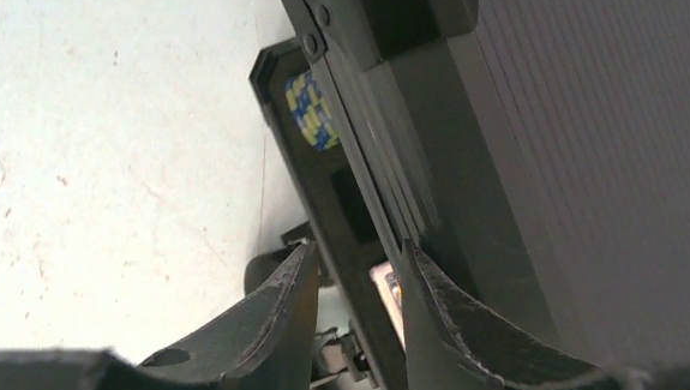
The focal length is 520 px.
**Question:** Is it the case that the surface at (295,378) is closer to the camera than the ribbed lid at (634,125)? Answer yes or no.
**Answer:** Yes.

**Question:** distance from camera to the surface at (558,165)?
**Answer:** The depth is 7.3 in.

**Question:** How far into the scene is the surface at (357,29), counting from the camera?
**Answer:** Approximately 5.2 in.

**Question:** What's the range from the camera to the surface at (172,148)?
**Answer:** The surface at (172,148) sits about 12.3 in away.

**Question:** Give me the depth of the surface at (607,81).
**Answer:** About 7.5 in from the camera.

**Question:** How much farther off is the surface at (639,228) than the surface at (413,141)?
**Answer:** About 2.3 in further away.

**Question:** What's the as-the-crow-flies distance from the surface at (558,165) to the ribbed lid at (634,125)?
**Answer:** Best guess: 1.5 in.

